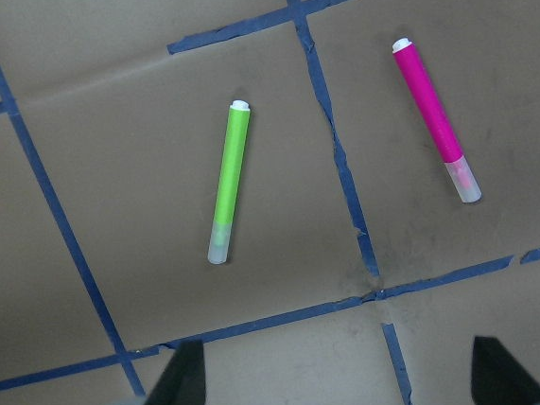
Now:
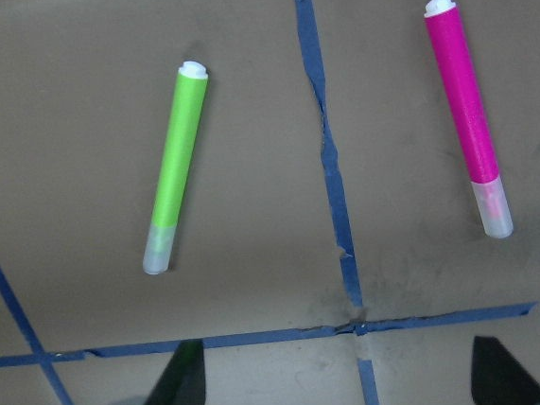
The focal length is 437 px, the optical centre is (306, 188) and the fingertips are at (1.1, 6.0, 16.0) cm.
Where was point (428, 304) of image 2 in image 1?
[430, 267]
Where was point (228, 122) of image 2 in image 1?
[265, 141]
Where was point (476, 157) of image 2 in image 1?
[444, 144]
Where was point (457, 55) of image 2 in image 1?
[418, 74]
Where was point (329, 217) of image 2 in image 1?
[345, 204]
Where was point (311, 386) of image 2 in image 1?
[346, 354]
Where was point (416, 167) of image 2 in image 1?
[403, 158]
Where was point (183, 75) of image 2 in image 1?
[234, 109]
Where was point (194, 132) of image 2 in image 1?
[242, 150]
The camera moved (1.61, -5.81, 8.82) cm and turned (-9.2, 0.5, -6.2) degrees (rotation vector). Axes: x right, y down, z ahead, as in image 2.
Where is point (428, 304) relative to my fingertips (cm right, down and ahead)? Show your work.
In image 1: (430, 267)
Lens distortion: small
Without the rotation = (430, 267) rotated by (9.2, -0.5, 6.2) degrees = (418, 208)
Parallax in y = 208 - 304 = -96 px
Pixels from centre = 208 - 188 = 20 px
Depth = (focal length * move down - pixels from centre * move ahead) / parallax = (437 * (-5.81) - 20 * 8.82) / (-96) = (-2538.97 - 176.4) / (-96) = -2715.37 / (-96) = 28.3 cm
Right of the camera = (x - centre x) * depth / focal length = (428 - 306) * 28.3 / 437 = 7.9 cm
Down from the camera = (y - centre y) * depth / focal length = (304 - 188) * 28.3 / 437 = 7.5 cm
From the fingertips = (right, down, depth) - fingertips = (7.9, 7.5, 28.3) - (1.1, 6.0, 16.0) = (6.8, 1.5, 12.3) cm
Between the fingers? no
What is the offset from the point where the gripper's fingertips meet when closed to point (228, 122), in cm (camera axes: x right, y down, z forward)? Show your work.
In image 1: (265, 141)
Lens distortion: small
Without the rotation = (265, 141) rotated by (9.2, -0.5, 6.2) degrees = (269, 64)
Parallax in y = 64 - 122 = -58 px
Pixels from centre = 64 - 188 = -124 px
Depth = (focal length * move down - pixels from centre * move ahead) / parallax = (437 * (-5.81) - (-124) * 8.82) / (-58) = (-2538.97 - (-1093.68)) / (-58) = -1445.29 / (-58) = 24.9 cm
Right of the camera = (x - centre x) * depth / focal length = (228 - 306) * 24.9 / 437 = -4.4 cm
Down from the camera = (y - centre y) * depth / focal length = (122 - 188) * 24.9 / 437 = -3.8 cm
From the fingertips = (right, down, depth) - fingertips = (-4.4, -3.8, 24.9) - (1.1, 6.0, 16.0) = (-5.5, -9.8, 8.9) cm
Between the fingers? no
